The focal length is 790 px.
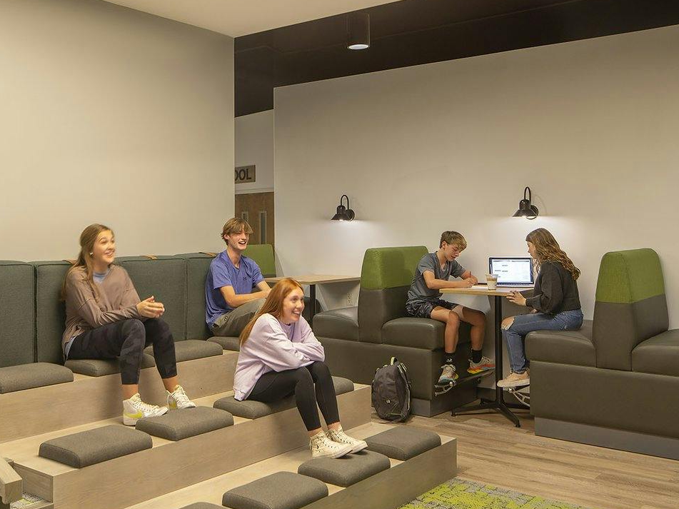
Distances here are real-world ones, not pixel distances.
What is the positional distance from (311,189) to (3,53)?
4497 millimetres

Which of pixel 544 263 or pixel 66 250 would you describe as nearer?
pixel 66 250

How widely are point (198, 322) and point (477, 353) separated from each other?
106 inches

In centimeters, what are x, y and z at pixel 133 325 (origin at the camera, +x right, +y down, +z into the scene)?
(-114, 40, 430)

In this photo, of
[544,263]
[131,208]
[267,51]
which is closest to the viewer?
[131,208]

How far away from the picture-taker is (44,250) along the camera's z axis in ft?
15.6

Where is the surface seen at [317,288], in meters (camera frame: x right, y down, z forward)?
(-0.25, 0.37, 8.55)

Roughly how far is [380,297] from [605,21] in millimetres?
2754

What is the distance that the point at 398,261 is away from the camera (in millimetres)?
7052

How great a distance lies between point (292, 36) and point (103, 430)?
14.8 feet

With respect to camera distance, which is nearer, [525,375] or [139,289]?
[139,289]

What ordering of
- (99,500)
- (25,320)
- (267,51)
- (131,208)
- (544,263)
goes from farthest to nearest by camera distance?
(267,51), (544,263), (131,208), (25,320), (99,500)

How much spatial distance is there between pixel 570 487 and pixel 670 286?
245cm

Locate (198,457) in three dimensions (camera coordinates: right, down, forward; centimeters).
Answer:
(-70, 102, 391)

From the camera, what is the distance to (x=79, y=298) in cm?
437

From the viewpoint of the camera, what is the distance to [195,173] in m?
5.94

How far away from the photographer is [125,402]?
13.4ft

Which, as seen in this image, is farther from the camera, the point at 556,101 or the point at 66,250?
the point at 556,101

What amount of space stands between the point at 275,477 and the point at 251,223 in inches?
297

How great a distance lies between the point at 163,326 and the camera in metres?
4.39

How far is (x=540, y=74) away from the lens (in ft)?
23.7

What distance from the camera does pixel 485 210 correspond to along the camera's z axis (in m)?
7.52

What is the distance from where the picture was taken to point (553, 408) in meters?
6.03
